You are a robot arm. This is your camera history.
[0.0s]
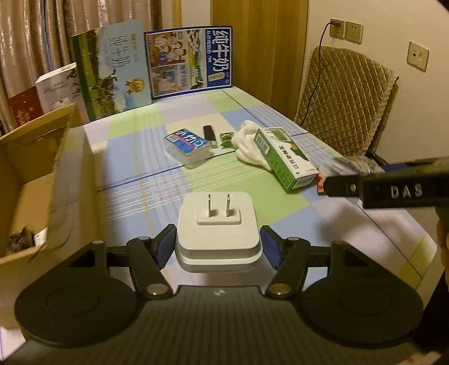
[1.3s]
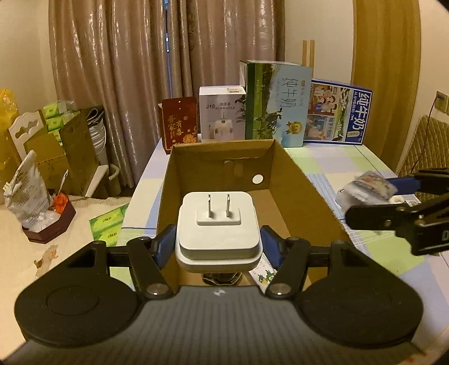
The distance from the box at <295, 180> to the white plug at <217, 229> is 250 mm.
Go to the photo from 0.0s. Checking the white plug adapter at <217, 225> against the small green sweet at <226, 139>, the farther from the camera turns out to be the small green sweet.
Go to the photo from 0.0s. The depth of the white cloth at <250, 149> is 355 mm.
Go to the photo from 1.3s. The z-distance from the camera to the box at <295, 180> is 344 mm.
